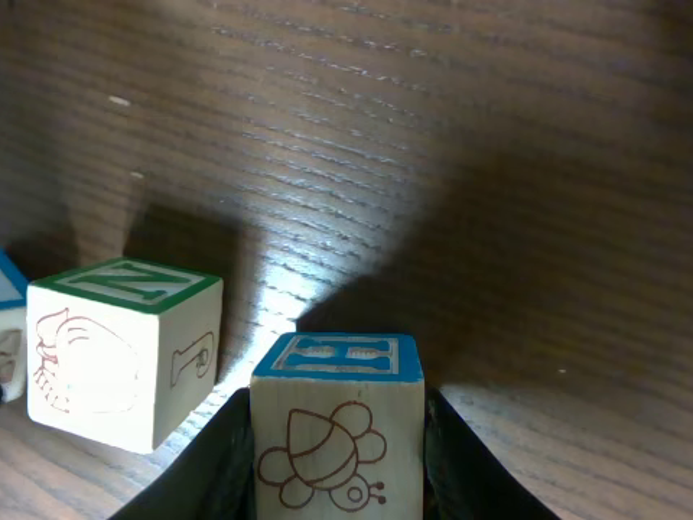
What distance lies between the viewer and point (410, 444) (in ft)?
0.261

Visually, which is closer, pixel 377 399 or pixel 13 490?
pixel 377 399

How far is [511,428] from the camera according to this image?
104 mm

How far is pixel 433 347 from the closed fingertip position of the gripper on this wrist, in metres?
0.029

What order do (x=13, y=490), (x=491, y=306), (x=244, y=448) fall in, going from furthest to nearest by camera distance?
(x=13, y=490) > (x=491, y=306) > (x=244, y=448)

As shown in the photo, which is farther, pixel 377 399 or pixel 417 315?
pixel 417 315

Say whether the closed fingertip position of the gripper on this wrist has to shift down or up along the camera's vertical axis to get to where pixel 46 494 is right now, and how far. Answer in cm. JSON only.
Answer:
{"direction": "down", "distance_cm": 3.7}

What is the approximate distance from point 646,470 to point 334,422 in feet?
0.229

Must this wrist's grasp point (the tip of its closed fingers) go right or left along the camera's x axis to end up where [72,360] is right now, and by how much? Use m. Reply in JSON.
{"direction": "left", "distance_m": 0.050}

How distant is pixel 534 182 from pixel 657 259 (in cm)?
2.7

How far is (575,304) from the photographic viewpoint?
96 mm

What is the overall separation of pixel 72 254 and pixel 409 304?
86 mm

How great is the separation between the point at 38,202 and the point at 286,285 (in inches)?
2.72

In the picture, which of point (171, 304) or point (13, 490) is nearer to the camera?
point (171, 304)

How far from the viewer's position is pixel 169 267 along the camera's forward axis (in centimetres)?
11.2

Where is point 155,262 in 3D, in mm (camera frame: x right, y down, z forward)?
(-47, 1, 113)

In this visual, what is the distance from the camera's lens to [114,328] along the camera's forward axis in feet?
0.283

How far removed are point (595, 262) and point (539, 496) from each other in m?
0.054

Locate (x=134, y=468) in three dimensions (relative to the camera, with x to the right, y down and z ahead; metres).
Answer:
(-0.059, 0.058, 0.128)

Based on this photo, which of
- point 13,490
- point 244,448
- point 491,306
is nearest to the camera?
point 244,448

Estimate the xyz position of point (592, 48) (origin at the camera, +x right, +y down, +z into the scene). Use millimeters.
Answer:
(45, -39, 87)

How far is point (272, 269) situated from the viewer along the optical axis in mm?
108

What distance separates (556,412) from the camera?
0.332 ft

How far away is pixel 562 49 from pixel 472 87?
1.7cm

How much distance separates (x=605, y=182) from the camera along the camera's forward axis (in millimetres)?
91

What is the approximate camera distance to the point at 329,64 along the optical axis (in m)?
0.096

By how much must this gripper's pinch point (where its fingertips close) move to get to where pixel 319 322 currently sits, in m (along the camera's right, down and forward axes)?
(-0.003, -0.020, 0.013)
